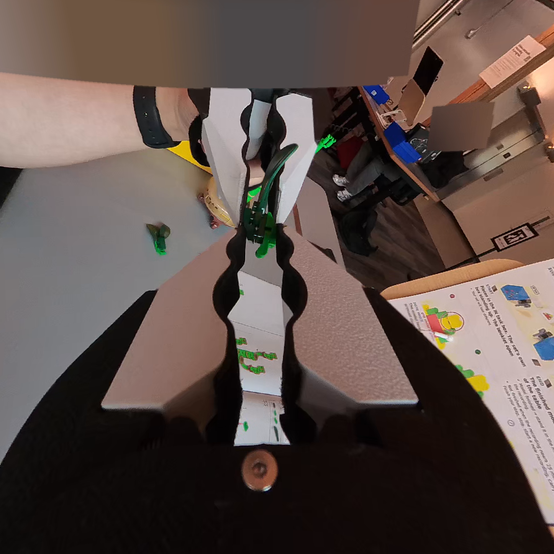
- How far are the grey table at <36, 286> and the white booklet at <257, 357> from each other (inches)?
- In the real scene, the grey table at <36, 286> and the white booklet at <257, 357> are separated by 11.6 in, point to point.
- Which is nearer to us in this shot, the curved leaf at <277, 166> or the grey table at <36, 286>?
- In this photo, of the curved leaf at <277, 166> and the grey table at <36, 286>, the one closer to the camera is the curved leaf.
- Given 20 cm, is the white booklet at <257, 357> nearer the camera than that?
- no
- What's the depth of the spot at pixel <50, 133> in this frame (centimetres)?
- In this image, the depth of the spot at pixel <50, 133> is roughly 26.1 cm.
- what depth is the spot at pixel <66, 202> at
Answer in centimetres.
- Along the camera's viewing axis, the spot at pixel <66, 202> is 37.1 cm out.
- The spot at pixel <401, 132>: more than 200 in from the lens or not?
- no
